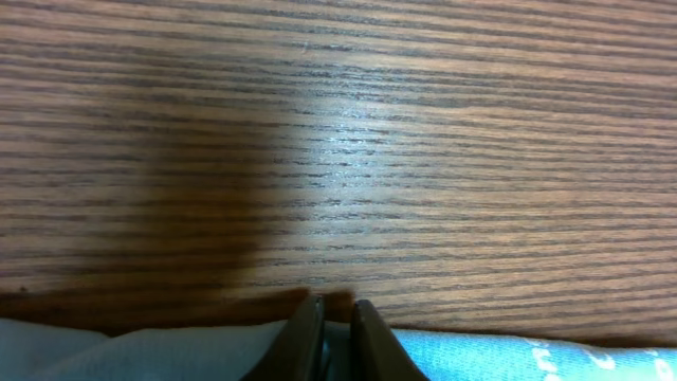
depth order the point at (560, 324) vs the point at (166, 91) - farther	The point at (560, 324)
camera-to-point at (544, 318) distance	5 inches
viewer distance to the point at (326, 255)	4 inches
